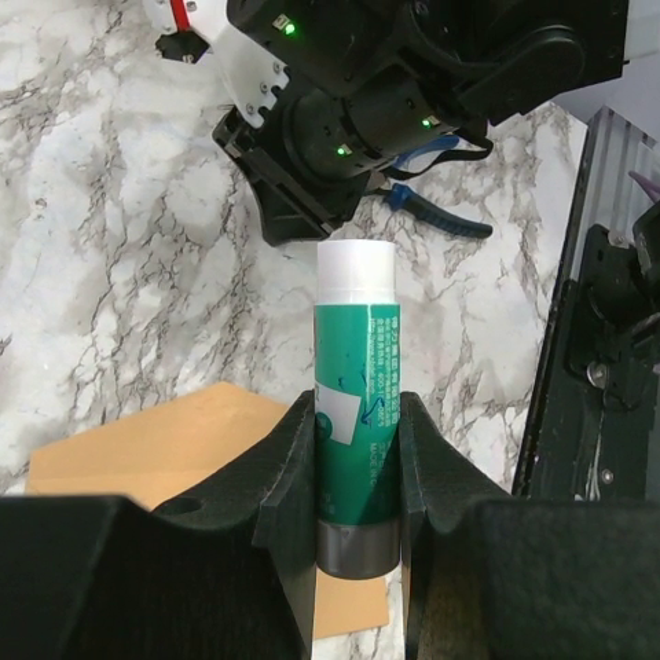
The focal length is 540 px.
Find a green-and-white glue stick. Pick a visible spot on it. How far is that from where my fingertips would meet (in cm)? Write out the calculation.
Where the fingertips would meet: pixel (362, 405), depth ≈ 14.9 cm
Green-and-white glue stick: pixel (356, 310), depth ≈ 11.3 cm
Forward = object depth - fingertip depth = 11.3 - 14.9 = -3.6 cm
Right of the fingertips ≈ 0.0 cm
Down from the fingertips ≈ -2.4 cm
Distance = sqrt(forward^2 + right^2 + down^2) = sqrt((-3.6)^2 + 0.0^2 + (-2.4)^2) = 4.3 cm
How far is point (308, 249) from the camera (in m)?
0.455
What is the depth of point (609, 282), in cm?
53.0
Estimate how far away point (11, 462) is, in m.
0.316
